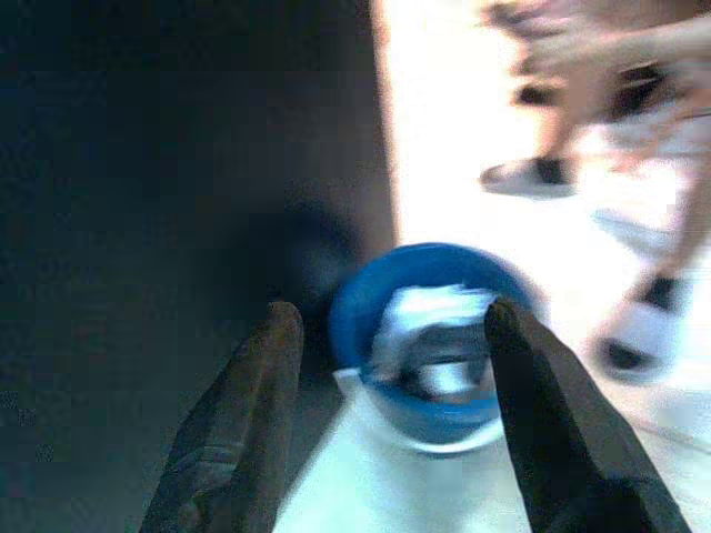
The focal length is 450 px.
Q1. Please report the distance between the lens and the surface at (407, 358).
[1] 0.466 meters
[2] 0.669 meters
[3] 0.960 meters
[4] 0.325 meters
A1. 2

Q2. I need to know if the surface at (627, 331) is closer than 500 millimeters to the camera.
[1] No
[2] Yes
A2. 1

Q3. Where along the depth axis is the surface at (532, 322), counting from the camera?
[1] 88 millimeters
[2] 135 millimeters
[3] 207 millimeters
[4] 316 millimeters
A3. 1

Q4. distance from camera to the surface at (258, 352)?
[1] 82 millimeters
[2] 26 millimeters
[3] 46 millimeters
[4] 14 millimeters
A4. 1

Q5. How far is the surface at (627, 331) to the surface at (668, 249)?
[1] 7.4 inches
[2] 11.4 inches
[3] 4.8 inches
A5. 1

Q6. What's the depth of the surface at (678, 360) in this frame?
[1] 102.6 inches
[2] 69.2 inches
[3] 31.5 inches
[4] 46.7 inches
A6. 3

